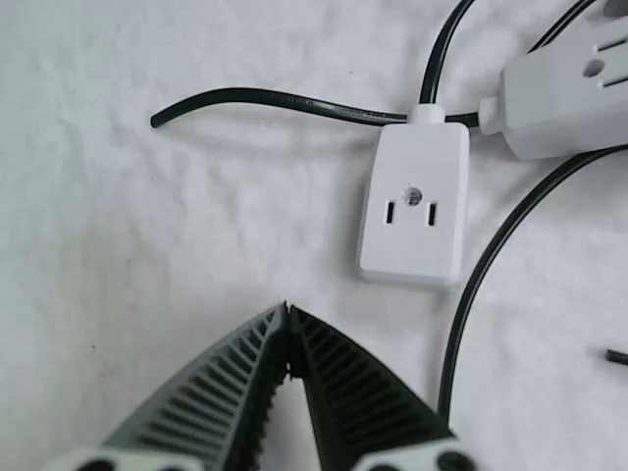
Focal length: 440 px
How far off is point (150, 168) from whoever took this picture? (Unit: centimetres) Number only.
17.6

depth from camera for point (614, 74)
(Unit: centimetres) Number only.
11.5

What is the depth value of point (486, 342)? (Unit: centimetres) Number only.
13.2

Let me know the depth of point (576, 281). (Unit: centimetres) Number only.
13.1

Range to point (408, 245)? (Unit: centimetres) Number only.
12.7

How far is point (408, 245) located from point (614, 74)? (Unit: centimetres) Number only.
6.9

How much distance separates the camera from point (502, 167)? (Unit: centimetres) Number only.
14.3

